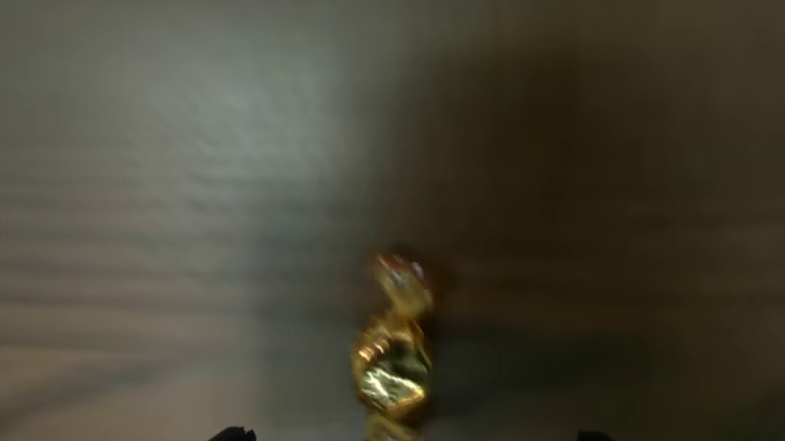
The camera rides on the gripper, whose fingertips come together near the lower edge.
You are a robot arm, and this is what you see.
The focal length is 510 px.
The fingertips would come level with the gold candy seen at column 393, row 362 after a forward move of three centimetres.
